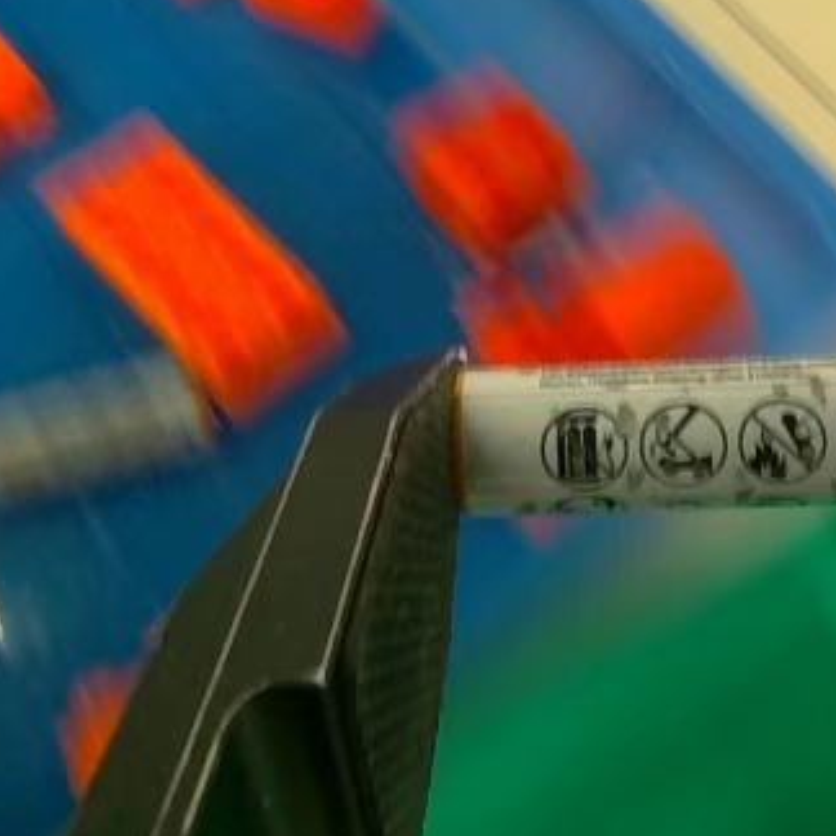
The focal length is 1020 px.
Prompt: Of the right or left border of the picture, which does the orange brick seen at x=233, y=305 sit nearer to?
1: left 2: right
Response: 1

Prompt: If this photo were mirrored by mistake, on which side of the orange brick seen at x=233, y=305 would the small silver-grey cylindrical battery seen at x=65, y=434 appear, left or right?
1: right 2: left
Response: 1

